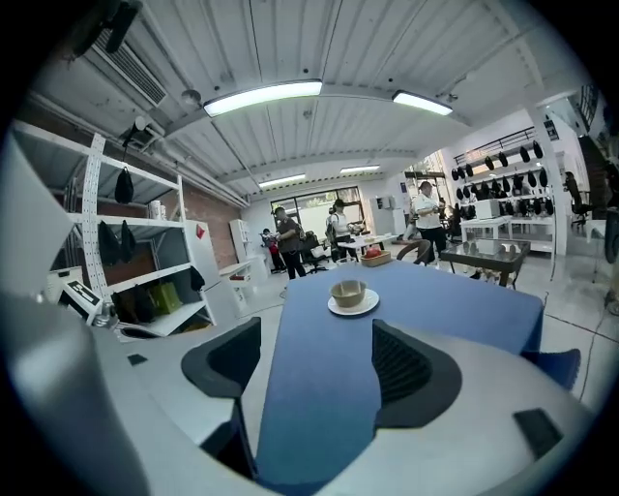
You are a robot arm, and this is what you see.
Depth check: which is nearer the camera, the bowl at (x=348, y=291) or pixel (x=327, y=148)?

the bowl at (x=348, y=291)

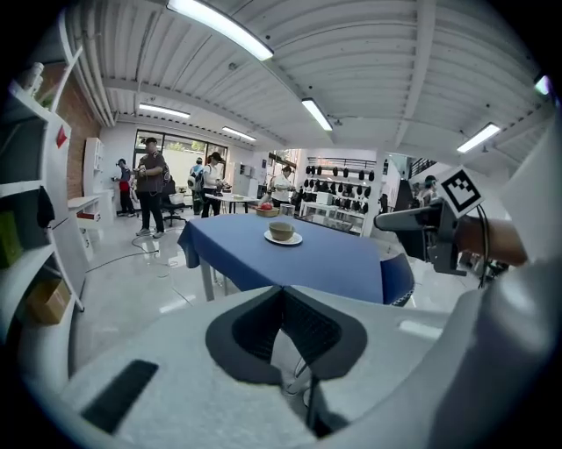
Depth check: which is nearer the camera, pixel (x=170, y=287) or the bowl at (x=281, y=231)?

the bowl at (x=281, y=231)

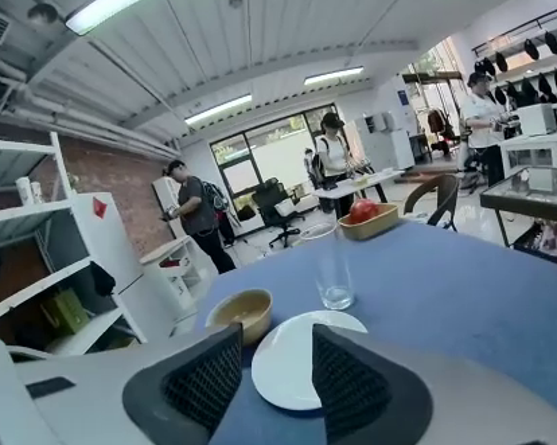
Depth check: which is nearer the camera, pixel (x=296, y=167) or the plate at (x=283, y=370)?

the plate at (x=283, y=370)

